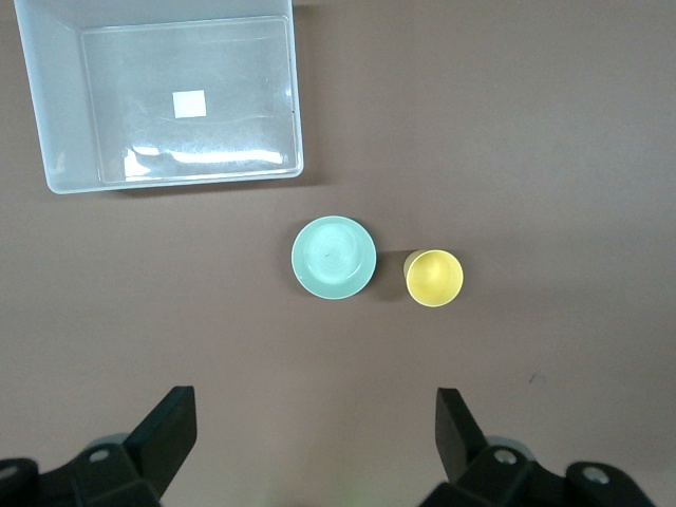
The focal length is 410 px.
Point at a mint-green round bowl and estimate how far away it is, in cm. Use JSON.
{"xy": [334, 248], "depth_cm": 61.9}
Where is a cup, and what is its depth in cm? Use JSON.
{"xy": [433, 274], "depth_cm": 60.8}
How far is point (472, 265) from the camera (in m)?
0.628
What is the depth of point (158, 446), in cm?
12.2
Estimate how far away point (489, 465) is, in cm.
10.1
